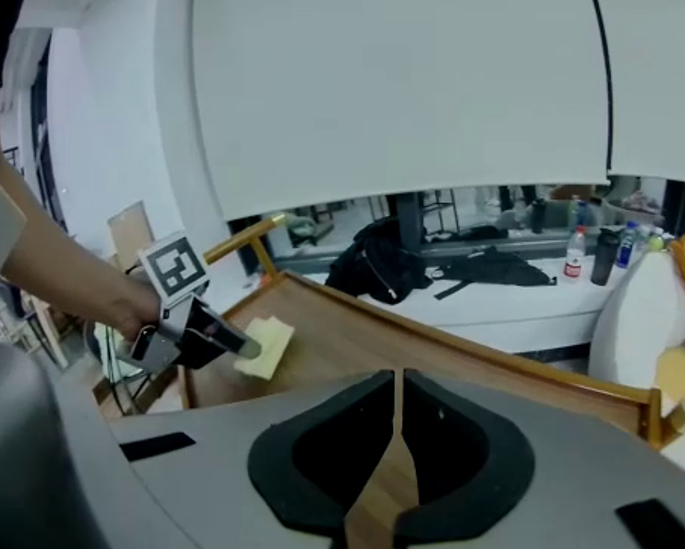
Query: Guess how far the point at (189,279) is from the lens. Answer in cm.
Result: 25.0 centimeters.
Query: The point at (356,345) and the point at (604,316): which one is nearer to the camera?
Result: The point at (356,345).
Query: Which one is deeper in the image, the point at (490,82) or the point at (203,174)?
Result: The point at (203,174).
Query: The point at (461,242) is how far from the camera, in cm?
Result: 101.8 centimeters.
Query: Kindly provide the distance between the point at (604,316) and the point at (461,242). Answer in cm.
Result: 70.6 centimeters.
